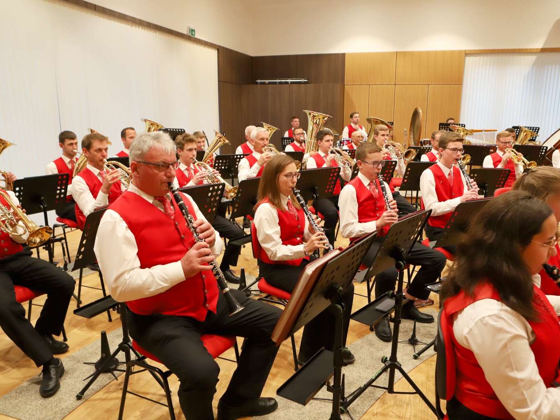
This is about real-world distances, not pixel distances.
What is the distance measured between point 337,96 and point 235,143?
3336 mm

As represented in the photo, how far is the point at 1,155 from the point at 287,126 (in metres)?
7.72

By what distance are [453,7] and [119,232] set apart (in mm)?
11876

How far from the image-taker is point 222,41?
11.5 m

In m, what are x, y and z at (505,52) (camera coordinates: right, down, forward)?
(5.98, -4.17, 10.99)

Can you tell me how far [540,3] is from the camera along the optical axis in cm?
1052

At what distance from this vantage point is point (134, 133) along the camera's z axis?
6818mm

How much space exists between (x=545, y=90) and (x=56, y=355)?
41.1 ft

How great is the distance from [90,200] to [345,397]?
2.93 meters

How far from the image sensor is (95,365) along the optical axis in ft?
9.78

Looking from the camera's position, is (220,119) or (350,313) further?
(220,119)

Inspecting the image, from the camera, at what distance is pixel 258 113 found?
1265 cm

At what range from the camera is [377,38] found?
1185 cm

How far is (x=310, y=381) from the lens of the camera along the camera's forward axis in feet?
6.31

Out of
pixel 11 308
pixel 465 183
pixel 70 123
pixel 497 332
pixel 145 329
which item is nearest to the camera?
pixel 497 332

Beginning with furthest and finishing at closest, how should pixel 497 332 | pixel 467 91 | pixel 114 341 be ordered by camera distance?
pixel 467 91
pixel 114 341
pixel 497 332

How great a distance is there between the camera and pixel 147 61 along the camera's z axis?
28.7 ft

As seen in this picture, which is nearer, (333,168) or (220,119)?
(333,168)

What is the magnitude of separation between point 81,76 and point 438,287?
22.4ft

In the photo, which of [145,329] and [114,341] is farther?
[114,341]

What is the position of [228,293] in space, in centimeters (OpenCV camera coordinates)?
(-28, 46, 231)

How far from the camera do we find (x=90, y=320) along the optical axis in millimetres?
3744

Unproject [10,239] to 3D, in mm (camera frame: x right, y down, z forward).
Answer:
(-1912, 210, 3005)
